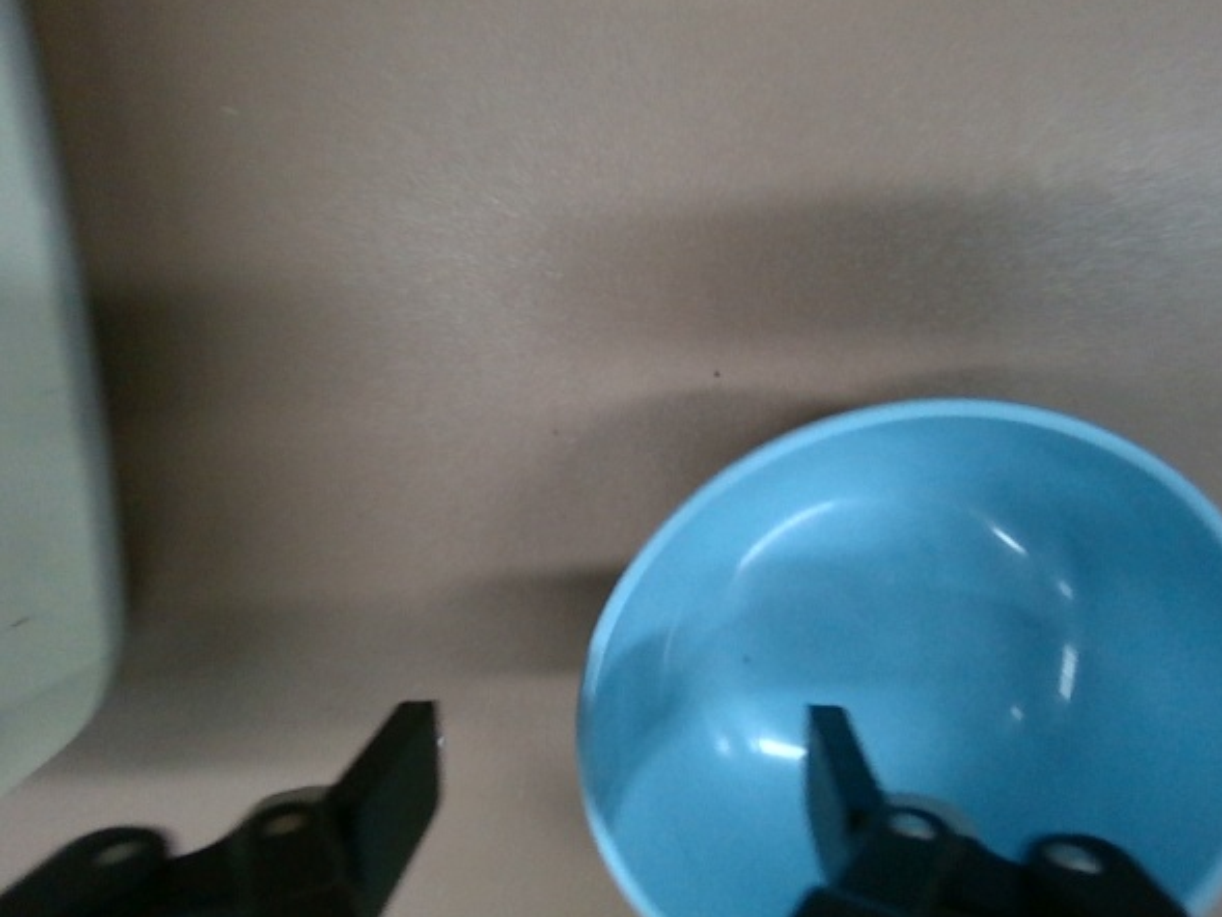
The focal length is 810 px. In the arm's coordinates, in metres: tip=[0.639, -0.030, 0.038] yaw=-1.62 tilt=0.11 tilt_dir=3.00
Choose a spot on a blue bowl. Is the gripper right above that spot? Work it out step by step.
Blue bowl: pixel (1040, 625)
Going straight down, the gripper lands at: (621, 752)
Gap right in the picture ≈ 0.098 m
Gap up in the picture ≈ 0.017 m
Picture right, in the arm's axes = (cos(yaw), sin(yaw)) = (cos(-1.62), sin(-1.62)) = (-0.049, -0.999)
Picture up, in the arm's axes = (-sin(yaw), cos(yaw)) = (0.999, -0.049)
Move = gap right * picture right + gap up * picture up = 0.098 * (-0.049, -0.999) + 0.017 * (0.999, -0.049) = (0.012, -0.099) m
Target = tip + move = (0.639, -0.030) + (0.012, -0.099) = (0.651, -0.129) m
Distance to move = sqrt(0.012^2 + (-0.099)^2) = 0.100 m
Lined up (within 0.02 m)? 0.100 >= 0.02, so no
